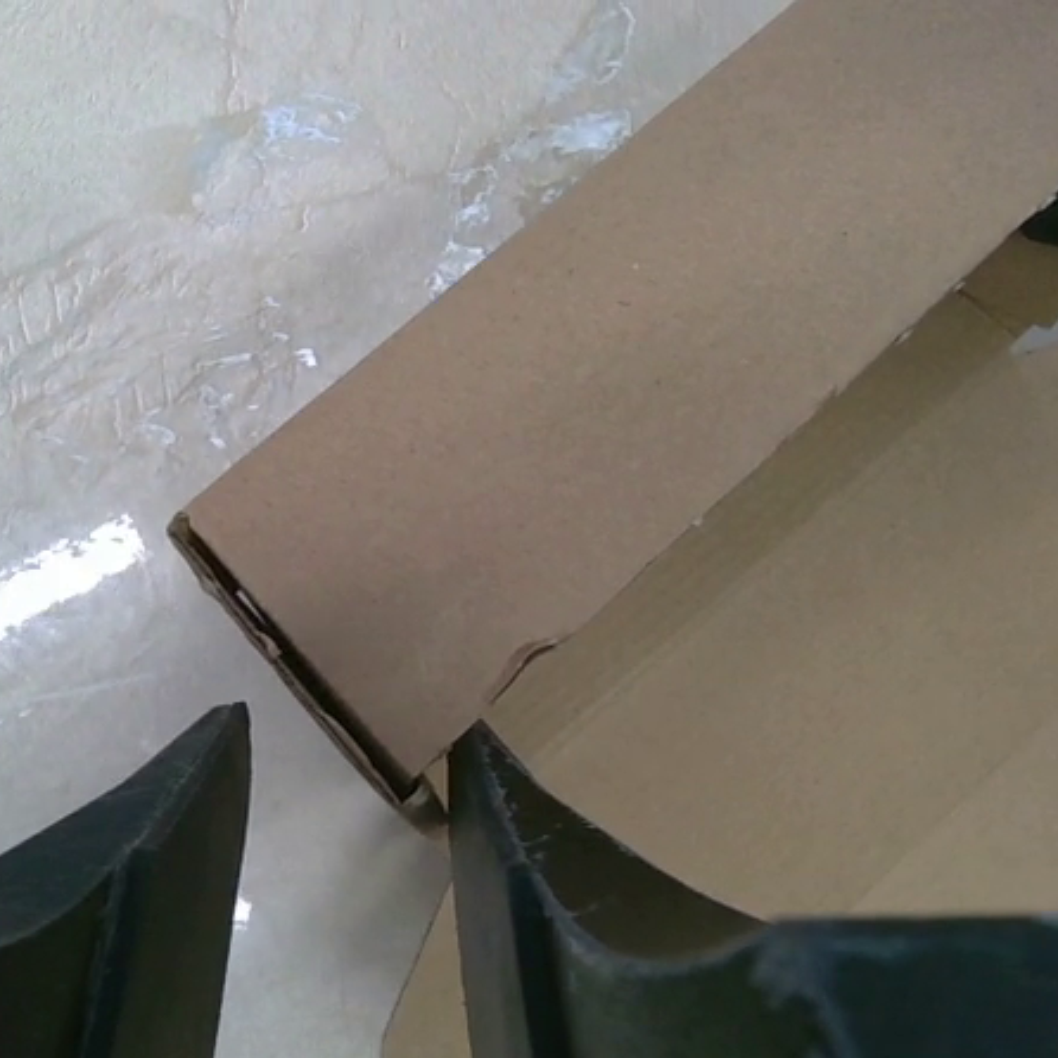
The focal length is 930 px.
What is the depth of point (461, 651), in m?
0.13
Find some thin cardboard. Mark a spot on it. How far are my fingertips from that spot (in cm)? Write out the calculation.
Where the fingertips would meet: pixel (346, 730), depth ≈ 14.8 cm
Thin cardboard: pixel (463, 499), depth ≈ 13.2 cm
Ahead = object depth - fingertip depth = 13.2 - 14.8 = -1.6 cm
Right of the fingertips ≈ 1.8 cm
Down from the fingertips ≈ -3.5 cm
Total distance = √(ahead² + right² + down²) = √((-1.6)² + 1.8² + (-3.5)²) = 4.2 cm
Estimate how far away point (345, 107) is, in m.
0.23
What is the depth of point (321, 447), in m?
0.13
